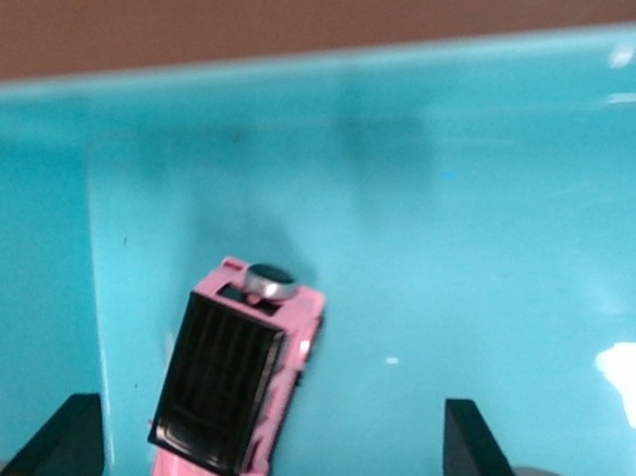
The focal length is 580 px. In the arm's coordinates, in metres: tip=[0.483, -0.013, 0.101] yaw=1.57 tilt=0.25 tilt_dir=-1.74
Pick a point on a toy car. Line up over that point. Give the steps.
Toy car: at (250, 323)
Spot straight below the gripper: (345, 315)
Gap right in the picture ~ -0.025 m
Gap up in the picture ~ 0.010 m
Picture right, in the arm's axes = (cos(yaw), sin(yaw)) = (cos(1.57), sin(1.57)) = (0.001, 1.000)
Picture up, in the arm's axes = (-sin(yaw), cos(yaw)) = (-1.000, 0.001)
Move = gap right * picture right + gap up * picture up = -0.025 * (0.001, 1.000) + 0.010 * (-1.000, 0.001) = (-0.010, -0.025) m
Target = tip + move = (0.483, -0.013) + (-0.010, -0.025) = (0.473, -0.038) m
Distance to move = sqrt((-0.010)**2 + (-0.025)**2) = 0.027 m
Lined up already (within 0.02 m)? 0.027 >= 0.02, so no
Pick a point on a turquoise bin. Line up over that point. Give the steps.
Turquoise bin: at (539, 222)
Spot straight below the gripper: (345, 315)
Gap right in the picture ~ 0.082 m
Gap up in the picture ~ 0.043 m
Picture right, in the arm's axes = (cos(yaw), sin(yaw)) = (cos(1.57), sin(1.57)) = (0.001, 1.000)
Picture up, in the arm's axes = (-sin(yaw), cos(yaw)) = (-1.000, 0.001)
Move = gap right * picture right + gap up * picture up = 0.082 * (0.001, 1.000) + 0.043 * (-1.000, 0.001) = (-0.043, 0.082) m
Target = tip + move = (0.483, -0.013) + (-0.043, 0.082) = (0.440, 0.069) m
Distance to move = sqrt((-0.043)**2 + 0.082**2) = 0.093 m
Lined up already (within 0.02 m)? 0.093 >= 0.02, so no
